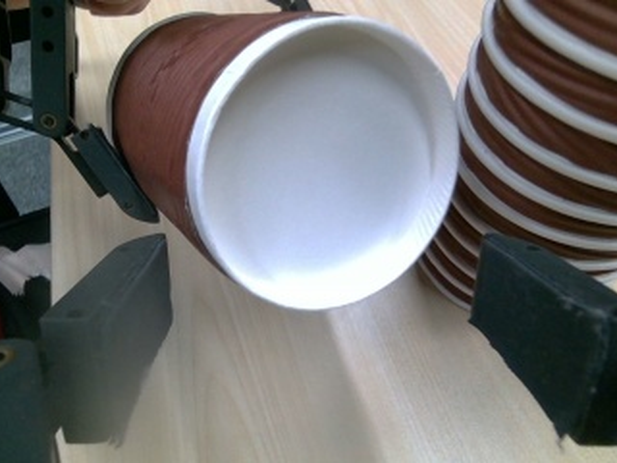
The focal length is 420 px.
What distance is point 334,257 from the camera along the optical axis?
0.082 meters

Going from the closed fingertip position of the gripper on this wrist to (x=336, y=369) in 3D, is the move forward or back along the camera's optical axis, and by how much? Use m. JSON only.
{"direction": "forward", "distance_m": 0.073}

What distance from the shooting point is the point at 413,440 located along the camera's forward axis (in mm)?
170

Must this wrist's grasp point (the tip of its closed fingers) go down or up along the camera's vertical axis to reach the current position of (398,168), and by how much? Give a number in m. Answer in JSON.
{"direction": "up", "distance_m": 0.019}

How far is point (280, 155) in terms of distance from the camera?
72mm

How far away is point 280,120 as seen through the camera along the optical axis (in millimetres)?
70

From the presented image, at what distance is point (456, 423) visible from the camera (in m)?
0.174

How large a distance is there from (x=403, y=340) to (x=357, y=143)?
13.6cm

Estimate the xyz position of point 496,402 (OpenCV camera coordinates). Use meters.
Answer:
(0.078, 0.071, 0.179)

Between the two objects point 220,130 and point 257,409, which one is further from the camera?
point 257,409

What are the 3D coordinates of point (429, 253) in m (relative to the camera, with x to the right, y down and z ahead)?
(0.055, 0.010, 0.198)

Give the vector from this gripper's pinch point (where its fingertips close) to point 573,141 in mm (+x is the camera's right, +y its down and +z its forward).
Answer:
(67, -30, 1)

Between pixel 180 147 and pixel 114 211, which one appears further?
pixel 114 211

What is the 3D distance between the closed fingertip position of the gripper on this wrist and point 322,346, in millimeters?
90

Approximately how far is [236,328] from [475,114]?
0.134 m

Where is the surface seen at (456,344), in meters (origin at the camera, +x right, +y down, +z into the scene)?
(0.066, 0.051, 0.191)

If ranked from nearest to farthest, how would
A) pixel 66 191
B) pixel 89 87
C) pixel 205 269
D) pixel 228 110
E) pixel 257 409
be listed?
1. pixel 228 110
2. pixel 257 409
3. pixel 205 269
4. pixel 66 191
5. pixel 89 87

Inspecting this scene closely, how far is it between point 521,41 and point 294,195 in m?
0.081

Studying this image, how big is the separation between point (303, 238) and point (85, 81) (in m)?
0.274

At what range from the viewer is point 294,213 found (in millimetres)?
76

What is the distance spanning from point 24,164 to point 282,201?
3.797 ft

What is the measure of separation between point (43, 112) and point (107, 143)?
0.019m

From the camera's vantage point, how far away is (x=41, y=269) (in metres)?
0.308

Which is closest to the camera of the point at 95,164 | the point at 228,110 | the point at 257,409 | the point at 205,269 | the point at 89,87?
the point at 228,110

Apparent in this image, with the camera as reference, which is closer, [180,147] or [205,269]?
[180,147]

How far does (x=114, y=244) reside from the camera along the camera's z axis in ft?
0.704

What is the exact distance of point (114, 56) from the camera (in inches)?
11.37
